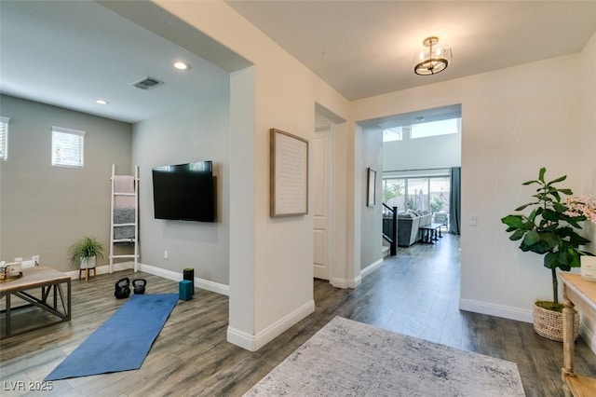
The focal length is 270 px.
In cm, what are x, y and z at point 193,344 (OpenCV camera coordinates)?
(-97, 135, 246)

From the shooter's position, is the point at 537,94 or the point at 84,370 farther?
the point at 537,94

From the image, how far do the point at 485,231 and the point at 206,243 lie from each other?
12.3ft

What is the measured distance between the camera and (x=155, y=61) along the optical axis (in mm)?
2904

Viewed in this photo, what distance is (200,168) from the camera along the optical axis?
3947 millimetres

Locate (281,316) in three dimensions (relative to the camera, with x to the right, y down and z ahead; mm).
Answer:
(-165, 1194, 2697)

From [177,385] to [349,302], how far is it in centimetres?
221

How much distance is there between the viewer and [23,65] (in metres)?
3.00

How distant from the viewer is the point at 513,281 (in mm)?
2998

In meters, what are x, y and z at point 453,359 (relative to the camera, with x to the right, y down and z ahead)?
(1.30, 1.34, 2.22)

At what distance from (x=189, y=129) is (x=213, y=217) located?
157cm

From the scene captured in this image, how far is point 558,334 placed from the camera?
2.47m

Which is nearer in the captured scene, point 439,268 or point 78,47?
point 78,47

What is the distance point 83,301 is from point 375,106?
15.8 feet

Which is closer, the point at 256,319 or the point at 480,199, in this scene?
the point at 256,319

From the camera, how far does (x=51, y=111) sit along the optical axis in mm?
4289

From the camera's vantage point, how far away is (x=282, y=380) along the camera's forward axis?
6.38ft

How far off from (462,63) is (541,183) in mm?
1493

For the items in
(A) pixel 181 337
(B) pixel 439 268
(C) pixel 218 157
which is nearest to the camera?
(A) pixel 181 337

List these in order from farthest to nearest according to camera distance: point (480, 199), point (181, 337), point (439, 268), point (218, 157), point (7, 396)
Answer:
1. point (439, 268)
2. point (218, 157)
3. point (480, 199)
4. point (181, 337)
5. point (7, 396)

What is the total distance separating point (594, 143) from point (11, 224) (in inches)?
280

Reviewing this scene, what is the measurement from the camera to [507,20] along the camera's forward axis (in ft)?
7.30

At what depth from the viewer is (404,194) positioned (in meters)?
11.6
